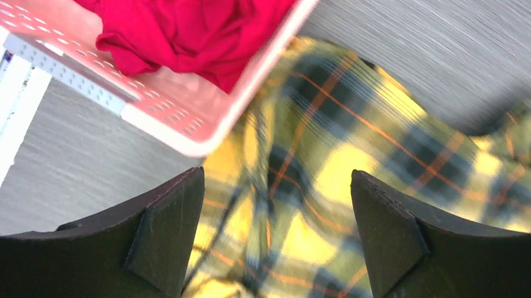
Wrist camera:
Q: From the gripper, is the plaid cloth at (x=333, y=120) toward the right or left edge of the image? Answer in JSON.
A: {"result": "right"}
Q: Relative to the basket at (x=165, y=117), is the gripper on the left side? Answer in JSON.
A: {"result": false}
